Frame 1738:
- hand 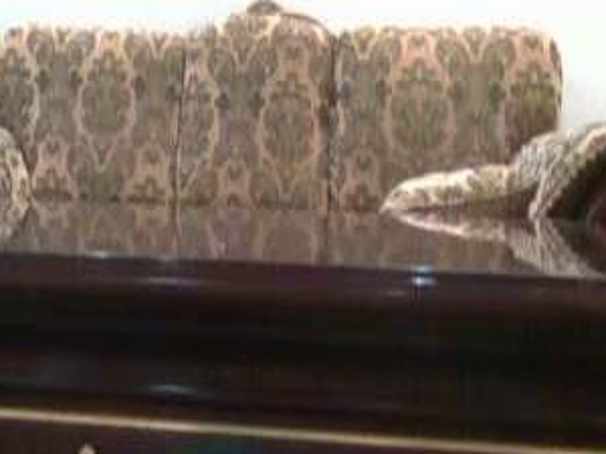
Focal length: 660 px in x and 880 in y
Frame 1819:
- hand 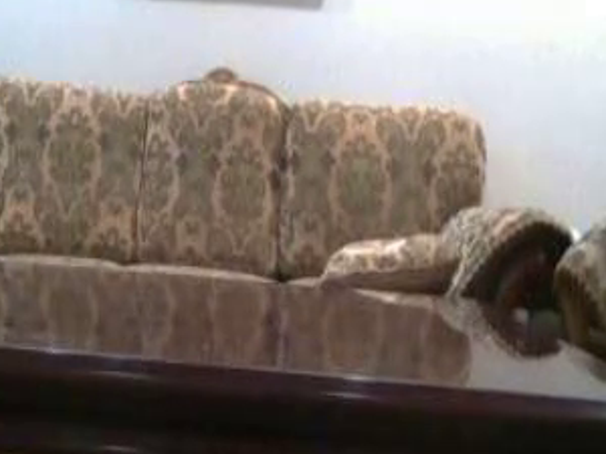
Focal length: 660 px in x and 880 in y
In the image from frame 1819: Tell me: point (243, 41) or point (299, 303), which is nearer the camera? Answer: Point (299, 303)
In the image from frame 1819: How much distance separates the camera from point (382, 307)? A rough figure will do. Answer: 1.3 meters
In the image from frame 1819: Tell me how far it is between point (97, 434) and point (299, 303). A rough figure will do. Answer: 0.5 meters
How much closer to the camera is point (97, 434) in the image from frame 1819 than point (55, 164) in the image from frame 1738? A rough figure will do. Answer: 1.6 meters
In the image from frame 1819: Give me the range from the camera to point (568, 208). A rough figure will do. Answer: 2.8 meters
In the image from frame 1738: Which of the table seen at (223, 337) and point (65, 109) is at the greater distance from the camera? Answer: Point (65, 109)
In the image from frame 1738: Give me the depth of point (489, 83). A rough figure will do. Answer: 2.2 meters
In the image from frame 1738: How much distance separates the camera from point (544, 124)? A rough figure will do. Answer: 2.2 meters
